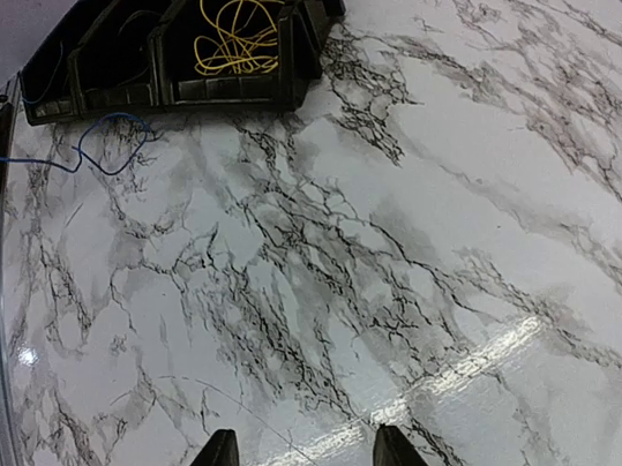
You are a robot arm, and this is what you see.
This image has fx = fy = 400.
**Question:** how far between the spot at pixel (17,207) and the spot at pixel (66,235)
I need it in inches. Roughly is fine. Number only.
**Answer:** 5

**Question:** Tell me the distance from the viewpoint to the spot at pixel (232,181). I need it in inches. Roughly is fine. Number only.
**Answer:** 11

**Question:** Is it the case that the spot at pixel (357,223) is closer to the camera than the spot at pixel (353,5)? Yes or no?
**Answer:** yes

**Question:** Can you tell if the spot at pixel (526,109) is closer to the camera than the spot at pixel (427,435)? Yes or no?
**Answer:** no

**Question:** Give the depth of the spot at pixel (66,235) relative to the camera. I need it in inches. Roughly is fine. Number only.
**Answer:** 13

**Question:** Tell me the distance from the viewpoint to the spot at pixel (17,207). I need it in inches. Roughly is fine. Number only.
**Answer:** 15

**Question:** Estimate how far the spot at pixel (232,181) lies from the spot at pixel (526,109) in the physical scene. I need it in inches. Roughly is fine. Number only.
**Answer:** 9

